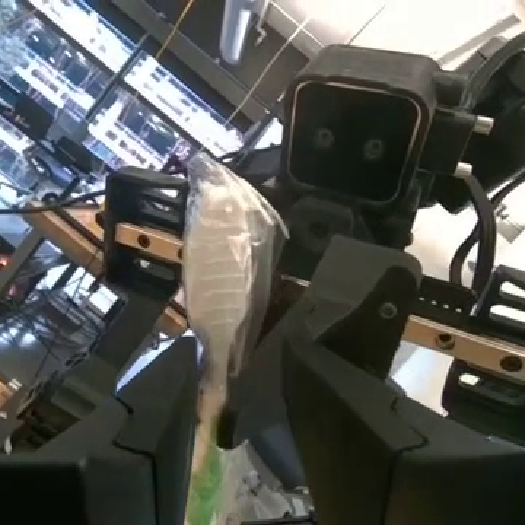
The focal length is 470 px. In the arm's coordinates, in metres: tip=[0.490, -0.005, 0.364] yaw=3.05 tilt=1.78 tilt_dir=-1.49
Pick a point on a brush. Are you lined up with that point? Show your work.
Brush: pixel (218, 277)
Where the gripper would land, going straight down: (244, 349)
Error right in the image: about -0.016 m
Error up in the image: about -0.009 m (measured parallel to the ground, though from here the point appears above the landing spot)
Image right, in the arm's axes = (cos(yaw), sin(yaw)) = (cos(3.05), sin(3.05)) = (-0.996, 0.091)
Image up, in the arm's axes = (-sin(yaw), cos(yaw)) = (-0.091, -0.996)
Move = error right * image right + error up * image up = -0.016 * (-0.996, 0.091) + (-0.009) * (-0.091, -0.996) = (0.017, 0.008) m
New position = tip + move = (0.490, -0.005) + (0.017, 0.008) = (0.507, 0.003) m
Distance to move = sqrt(0.017^2 + 0.008^2) = 0.019 m
Lined up (within 0.02 m)? 0.019 < 0.02, so yes
